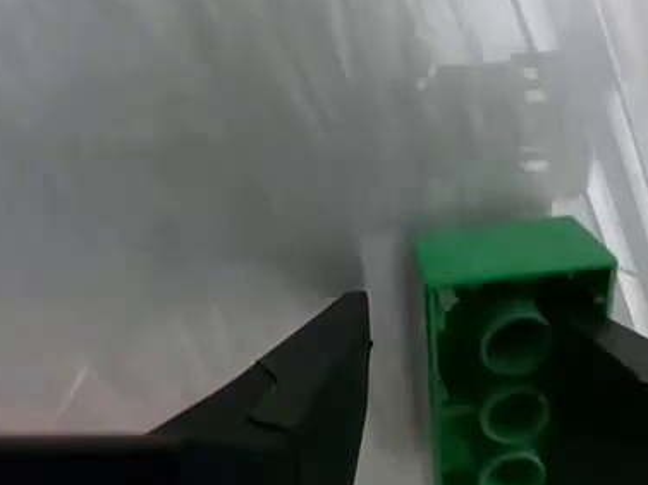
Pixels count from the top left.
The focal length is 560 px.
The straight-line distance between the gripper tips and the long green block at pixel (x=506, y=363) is 0.6in.
